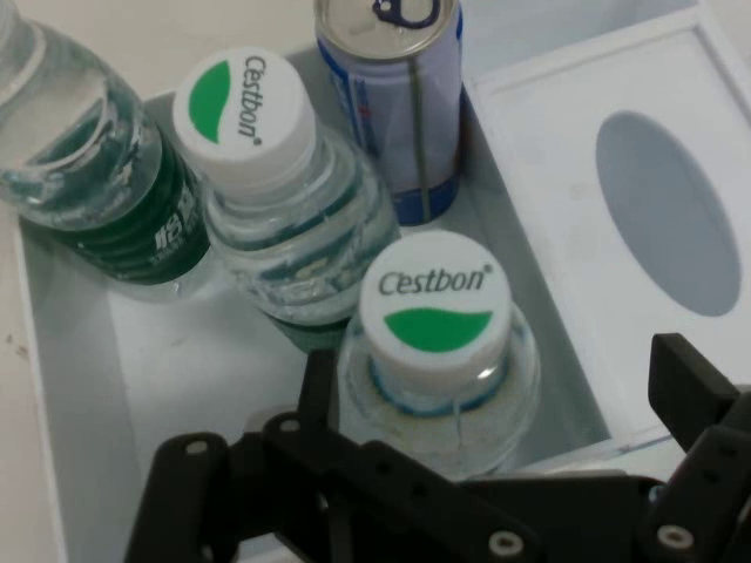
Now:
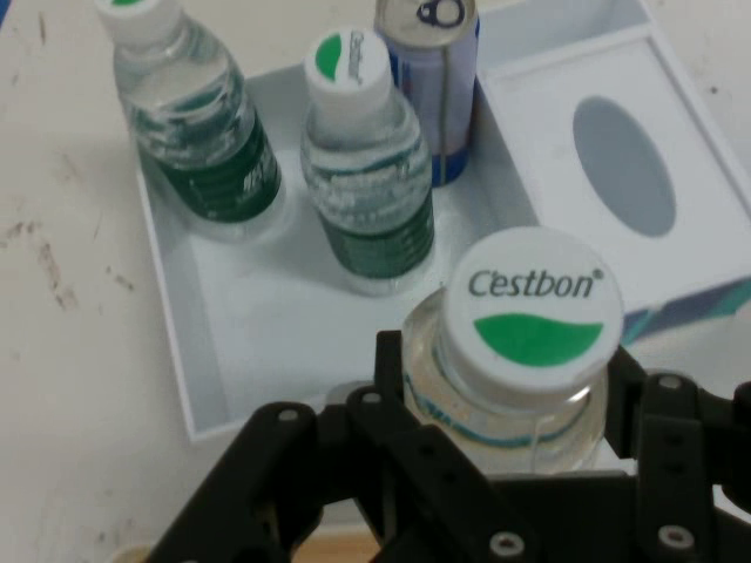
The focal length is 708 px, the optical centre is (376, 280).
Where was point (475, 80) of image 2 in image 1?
[462, 91]
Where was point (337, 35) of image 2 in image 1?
[224, 64]
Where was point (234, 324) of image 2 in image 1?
[162, 410]
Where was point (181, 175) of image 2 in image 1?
[66, 236]
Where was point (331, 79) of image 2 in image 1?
[213, 137]
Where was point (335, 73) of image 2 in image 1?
[218, 128]
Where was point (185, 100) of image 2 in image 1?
[43, 147]
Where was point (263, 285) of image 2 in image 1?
[200, 357]
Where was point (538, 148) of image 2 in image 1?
[548, 185]
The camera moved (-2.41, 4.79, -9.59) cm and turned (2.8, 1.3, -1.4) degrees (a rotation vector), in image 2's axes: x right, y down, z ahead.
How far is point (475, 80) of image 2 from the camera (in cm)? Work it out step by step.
Match in image 1: (462, 91)
Lens distortion: small
With the camera's turn undone = (462, 91) rotated by (-2.8, -1.3, 1.4) degrees = (449, 130)
Shift in y = 130 − 80 = 50 px
Pixels from centre = 130 − 280 = -150 px
Depth = (focal length × move down − pixels from centre × move ahead) / shift = (708 × 4.79 − (-150) × (-9.59)) / 50 = (3391.32 − 1438.5) / 50 = 1952.82 / 50 = 39.1 cm
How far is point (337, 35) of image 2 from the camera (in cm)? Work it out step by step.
Match in image 1: (224, 64)
Lens distortion: small
With the camera's turn undone = (224, 64) rotated by (-2.8, -1.3, 1.4) degrees = (214, 97)
Shift in x = 214 − 337 = -123 px
Pixels from centre = 214 − 376 = -162 px
Depth = (focal length × move right − pixels from centre × move ahead) / shift = (708 × (-2.41) − (-162) × (-9.59)) / (-123) = (-1706.28 − 1553.58) / (-123) = -3259.86 / (-123) = 26.5 cm
